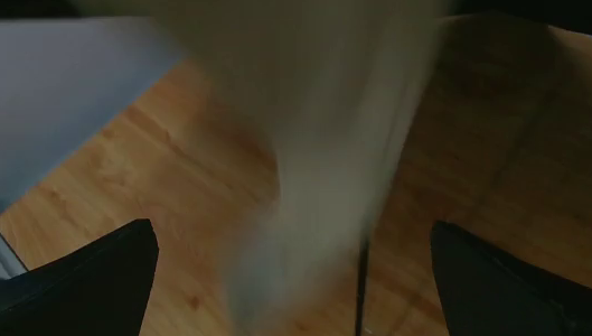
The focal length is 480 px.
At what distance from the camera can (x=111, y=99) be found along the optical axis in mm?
815

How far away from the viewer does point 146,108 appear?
75.8 cm

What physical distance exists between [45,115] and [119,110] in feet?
0.390

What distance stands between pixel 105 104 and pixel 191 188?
0.936 ft

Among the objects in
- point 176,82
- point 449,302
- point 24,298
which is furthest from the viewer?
point 176,82

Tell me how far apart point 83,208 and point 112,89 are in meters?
0.238

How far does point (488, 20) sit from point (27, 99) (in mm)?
688

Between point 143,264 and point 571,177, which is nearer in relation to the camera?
point 143,264

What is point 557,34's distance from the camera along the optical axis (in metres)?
0.646

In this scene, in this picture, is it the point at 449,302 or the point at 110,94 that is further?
the point at 110,94

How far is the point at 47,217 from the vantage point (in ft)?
2.200

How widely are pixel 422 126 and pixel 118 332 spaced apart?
1.787 feet

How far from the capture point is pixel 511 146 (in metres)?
0.564

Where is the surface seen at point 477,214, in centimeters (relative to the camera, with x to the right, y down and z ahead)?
(19.9, 5.1, 52.3)

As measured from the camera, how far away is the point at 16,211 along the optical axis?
2.273 feet

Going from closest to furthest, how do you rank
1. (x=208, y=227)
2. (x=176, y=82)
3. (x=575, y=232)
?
1. (x=575, y=232)
2. (x=208, y=227)
3. (x=176, y=82)

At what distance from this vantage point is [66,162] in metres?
0.727

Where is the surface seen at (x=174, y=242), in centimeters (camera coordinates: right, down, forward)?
(-15.2, 9.3, 59.7)

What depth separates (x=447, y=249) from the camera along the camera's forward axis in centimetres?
13.5

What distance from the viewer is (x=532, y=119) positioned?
0.580 m

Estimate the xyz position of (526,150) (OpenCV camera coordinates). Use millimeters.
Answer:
(268, -20, 555)

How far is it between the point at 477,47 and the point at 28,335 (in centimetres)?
68.8

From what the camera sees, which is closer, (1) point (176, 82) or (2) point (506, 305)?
(2) point (506, 305)
